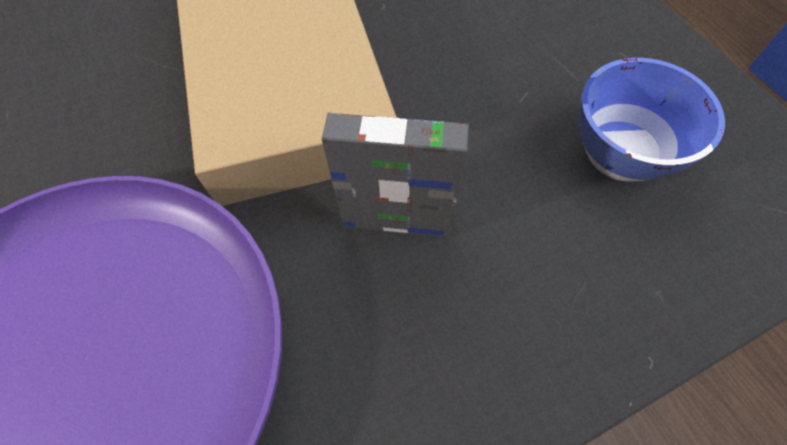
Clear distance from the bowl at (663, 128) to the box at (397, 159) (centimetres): 10.1
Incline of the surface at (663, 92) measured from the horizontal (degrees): 72
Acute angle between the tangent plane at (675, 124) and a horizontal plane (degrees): 66
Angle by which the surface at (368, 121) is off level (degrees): 0
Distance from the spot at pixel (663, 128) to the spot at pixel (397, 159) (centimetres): 23.5
